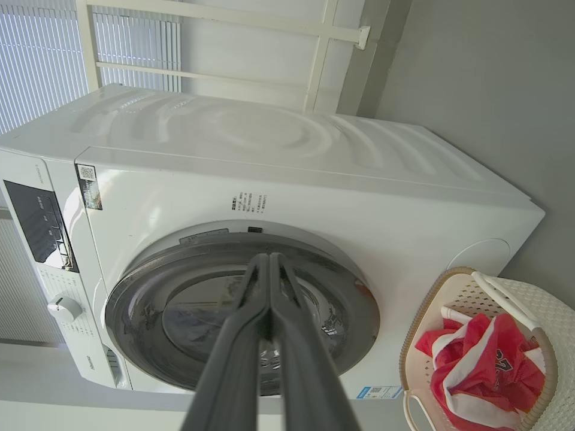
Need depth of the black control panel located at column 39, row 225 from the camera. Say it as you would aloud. sixteen inches
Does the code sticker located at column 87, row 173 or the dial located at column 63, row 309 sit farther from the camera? the dial
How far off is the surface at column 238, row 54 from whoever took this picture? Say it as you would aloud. forty-seven inches
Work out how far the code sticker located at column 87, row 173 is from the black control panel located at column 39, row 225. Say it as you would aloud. five inches
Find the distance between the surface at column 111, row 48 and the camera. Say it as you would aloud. forty-one inches
